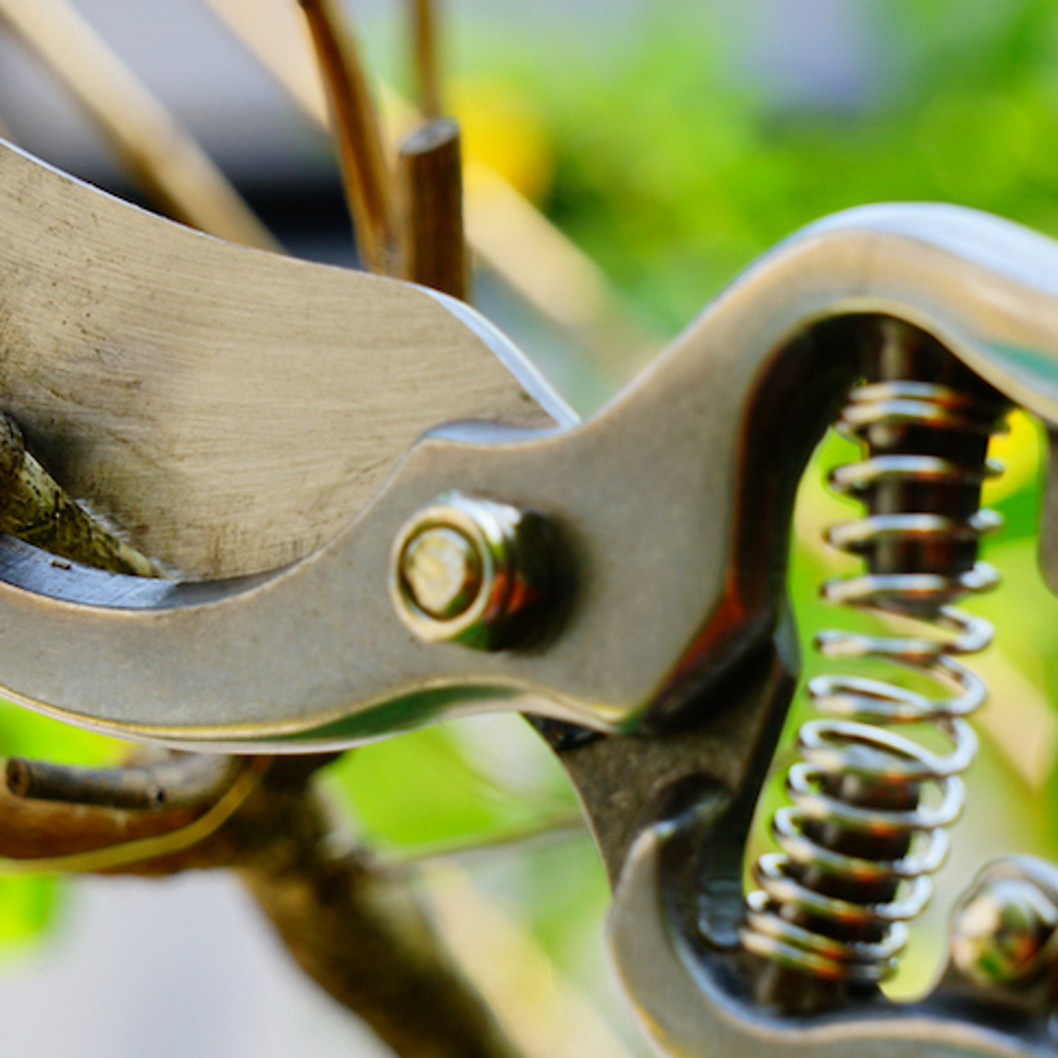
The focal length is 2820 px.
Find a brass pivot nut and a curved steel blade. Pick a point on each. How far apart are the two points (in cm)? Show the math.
Brass pivot nut: pixel (470, 572), depth ≈ 19.2 cm
Curved steel blade: pixel (179, 345), depth ≈ 20.8 cm
Difference across the image ≈ 2.7 cm
Depth difference = 20.8 - 19.2 = 1.6 cm
Total distance = sqrt(difference across the image^2 + depth difference^2) = sqrt(2.7^2 + 1.6^2) = 3.1 cm
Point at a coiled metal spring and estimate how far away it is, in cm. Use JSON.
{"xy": [858, 723], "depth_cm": 19.9}
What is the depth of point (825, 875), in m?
0.195
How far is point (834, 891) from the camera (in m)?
0.196
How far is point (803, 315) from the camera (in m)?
0.187
